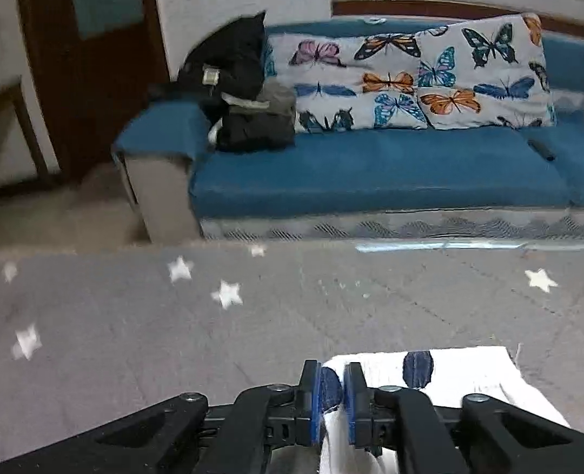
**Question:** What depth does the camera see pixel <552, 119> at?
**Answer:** 54.5 inches.

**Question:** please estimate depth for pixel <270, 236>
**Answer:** 45.7 inches.

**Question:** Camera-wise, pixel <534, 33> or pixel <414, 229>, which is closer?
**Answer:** Pixel <414, 229>.

